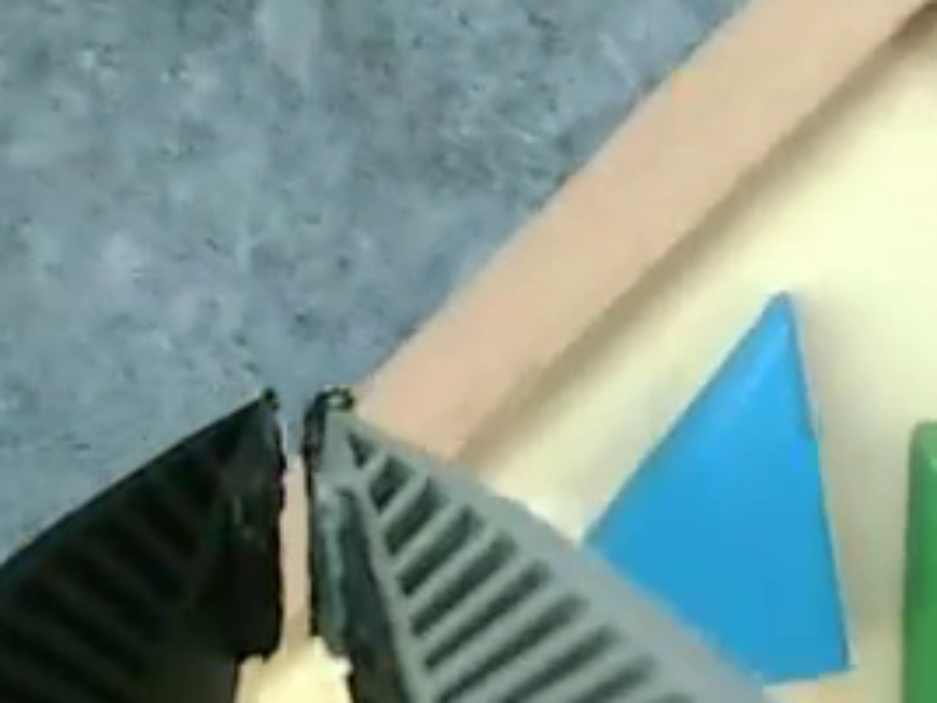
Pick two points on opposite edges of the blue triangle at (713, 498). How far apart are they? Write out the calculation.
Physical size ≈ 2.0 cm
Edges: (599, 516), (820, 482)
Size in the image = √((820 - 599)² + (516 - 482)²) = 224 px
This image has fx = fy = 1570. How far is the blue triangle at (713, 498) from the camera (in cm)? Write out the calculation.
Distance from the camera = focal length · physical size / size in the image = 1570 · 2.0 / 224 = 14.0 cm
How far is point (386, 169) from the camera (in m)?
0.149
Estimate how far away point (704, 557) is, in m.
0.141
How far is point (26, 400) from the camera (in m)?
0.160
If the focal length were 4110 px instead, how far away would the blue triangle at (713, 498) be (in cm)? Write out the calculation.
Distance from the camera = focal length · physical size / size in the image = 4110 · 2.0 / 224 = 36.7 cm
